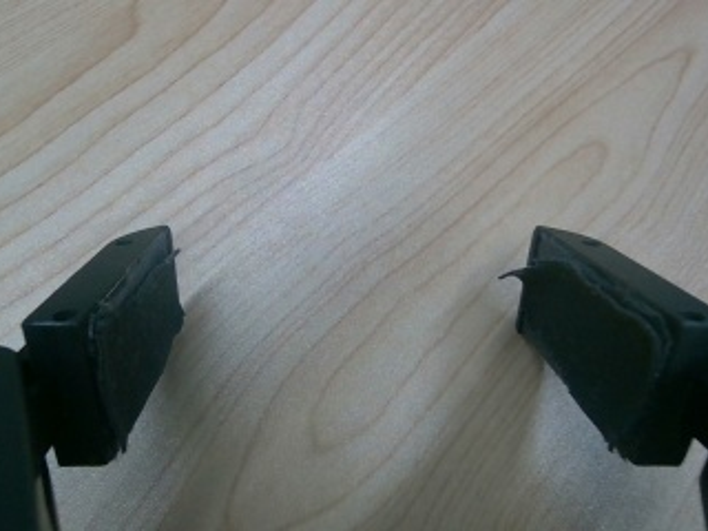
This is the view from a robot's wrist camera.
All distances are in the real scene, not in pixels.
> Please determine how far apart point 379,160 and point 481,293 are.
43 mm
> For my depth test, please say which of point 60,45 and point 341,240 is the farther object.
point 60,45
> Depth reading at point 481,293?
113 mm
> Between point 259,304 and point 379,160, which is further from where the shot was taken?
point 379,160
